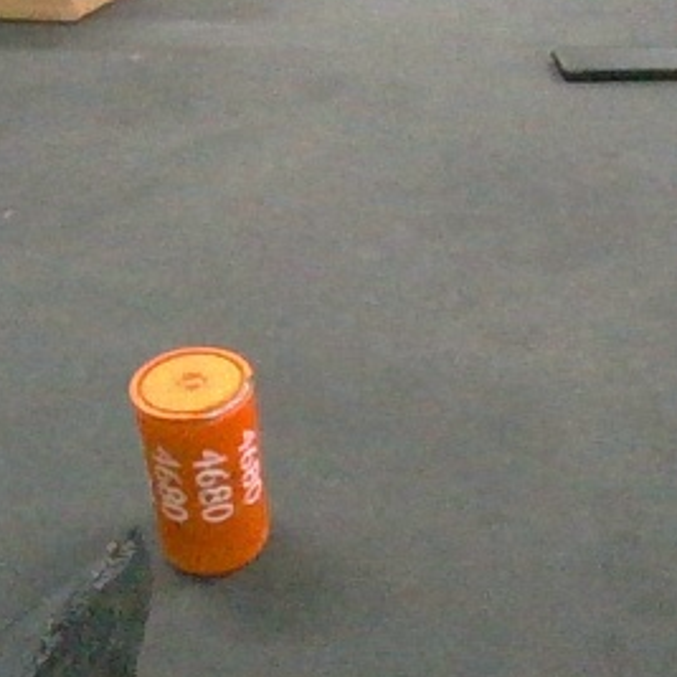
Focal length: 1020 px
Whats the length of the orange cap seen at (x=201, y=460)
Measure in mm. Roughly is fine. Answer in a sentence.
The span of the orange cap seen at (x=201, y=460) along its longest direction is 92 millimetres.
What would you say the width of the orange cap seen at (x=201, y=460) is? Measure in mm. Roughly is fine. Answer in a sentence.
To fit around the orange cap seen at (x=201, y=460), the fingers should spread 43 millimetres.
